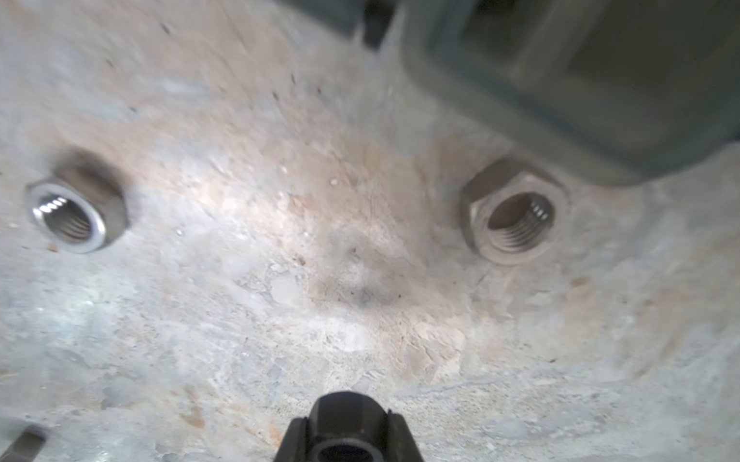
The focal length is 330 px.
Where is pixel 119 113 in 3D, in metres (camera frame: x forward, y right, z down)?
(0.084, -0.067, -0.029)

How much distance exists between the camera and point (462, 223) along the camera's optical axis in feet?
0.320

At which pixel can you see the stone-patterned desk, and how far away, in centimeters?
(252, 338), 12.2 centimeters

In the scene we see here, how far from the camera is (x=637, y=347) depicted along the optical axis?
0.125 m

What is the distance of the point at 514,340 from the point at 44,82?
16.2cm

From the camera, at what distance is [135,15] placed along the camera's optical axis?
75 mm

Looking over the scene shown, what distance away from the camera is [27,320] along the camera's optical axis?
0.385ft

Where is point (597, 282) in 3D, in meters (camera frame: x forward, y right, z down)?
(0.111, 0.074, 0.016)

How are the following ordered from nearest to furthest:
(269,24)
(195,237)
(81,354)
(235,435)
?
1. (269,24)
2. (195,237)
3. (81,354)
4. (235,435)

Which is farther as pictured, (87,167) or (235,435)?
(235,435)

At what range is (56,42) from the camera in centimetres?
7.7

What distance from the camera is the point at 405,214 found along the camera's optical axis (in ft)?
0.325

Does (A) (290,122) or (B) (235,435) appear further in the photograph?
(B) (235,435)

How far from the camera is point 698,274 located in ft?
0.360

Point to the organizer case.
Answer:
(553,63)

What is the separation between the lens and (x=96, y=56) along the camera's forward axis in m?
0.078

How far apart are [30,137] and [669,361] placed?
22.4 cm

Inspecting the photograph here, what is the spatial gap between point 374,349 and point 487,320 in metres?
0.043

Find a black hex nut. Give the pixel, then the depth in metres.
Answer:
(345, 443), 0.082 metres

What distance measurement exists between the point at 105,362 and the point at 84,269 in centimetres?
4.8
